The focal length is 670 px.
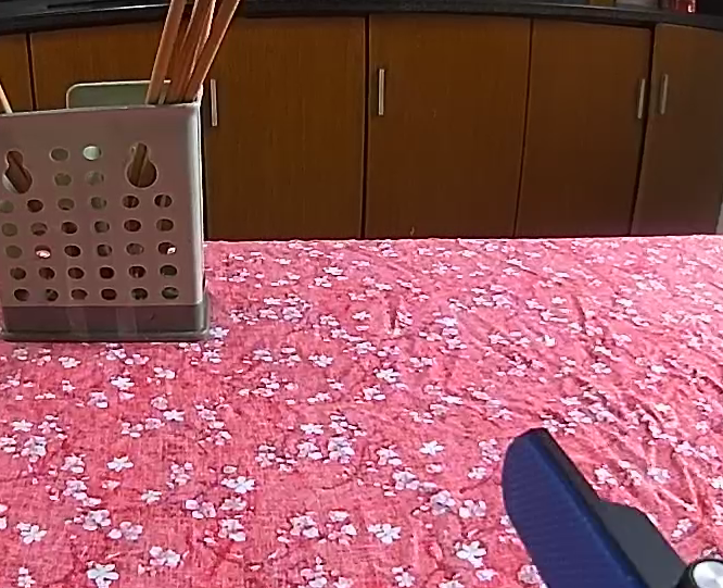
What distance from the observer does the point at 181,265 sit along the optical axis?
370mm

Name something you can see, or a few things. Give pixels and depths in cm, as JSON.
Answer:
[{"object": "desk", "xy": [553, 410], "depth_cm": 35.1}, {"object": "holder", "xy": [97, 220], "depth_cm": 34.6}]

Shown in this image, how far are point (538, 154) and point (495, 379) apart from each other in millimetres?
1407

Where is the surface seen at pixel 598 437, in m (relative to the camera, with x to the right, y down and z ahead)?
(0.125, 0.074, 0.329)

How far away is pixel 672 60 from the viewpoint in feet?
5.348

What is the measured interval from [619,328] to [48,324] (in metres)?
0.370

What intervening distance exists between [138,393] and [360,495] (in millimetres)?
133

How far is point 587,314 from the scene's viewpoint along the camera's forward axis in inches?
17.67

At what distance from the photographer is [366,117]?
5.005 ft

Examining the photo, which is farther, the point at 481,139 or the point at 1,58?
the point at 481,139

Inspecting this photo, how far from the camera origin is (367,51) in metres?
1.453

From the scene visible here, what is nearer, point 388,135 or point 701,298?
point 701,298

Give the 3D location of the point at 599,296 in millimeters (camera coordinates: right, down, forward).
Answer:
(177, 4, 475)

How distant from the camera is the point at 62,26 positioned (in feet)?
4.137

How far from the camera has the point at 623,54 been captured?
5.227 ft

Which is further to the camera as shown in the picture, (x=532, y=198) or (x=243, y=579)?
(x=532, y=198)

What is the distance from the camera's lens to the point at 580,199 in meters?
1.762

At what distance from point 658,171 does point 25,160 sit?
1.808m
